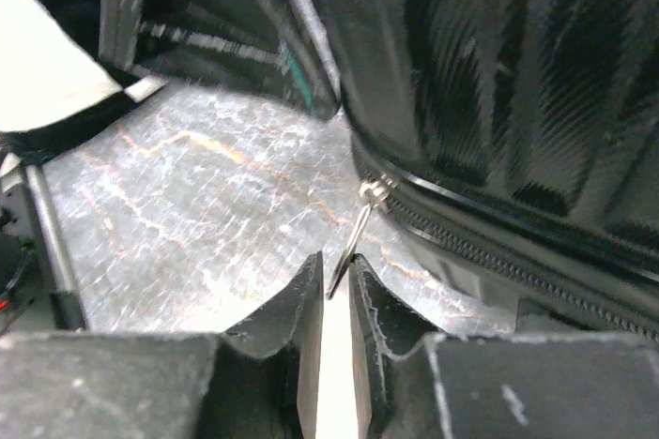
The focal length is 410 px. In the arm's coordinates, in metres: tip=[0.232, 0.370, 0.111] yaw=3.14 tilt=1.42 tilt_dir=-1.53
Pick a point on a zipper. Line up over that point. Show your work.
Zipper: pixel (445, 237)
Where the gripper would land: (387, 328)
Gap right in the picture ≈ 0.040 m
Gap up in the picture ≈ 0.003 m
Picture right, in the arm's axes = (cos(yaw), sin(yaw)) = (cos(3.14), sin(3.14)) = (-1.000, 0.002)
Picture up, in the arm's axes = (-sin(yaw), cos(yaw)) = (-0.002, -1.000)
Move = gap right * picture right + gap up * picture up = 0.040 * (-1.000, 0.002) + 0.003 * (-0.002, -1.000) = (-0.040, -0.003) m
Target = tip + move = (0.232, 0.370) + (-0.040, -0.003) = (0.192, 0.367) m
Distance to move = sqrt((-0.040)^2 + (-0.003)^2) = 0.040 m
Lined up to begin with (within 0.02 m)? 0.040 >= 0.02, so no
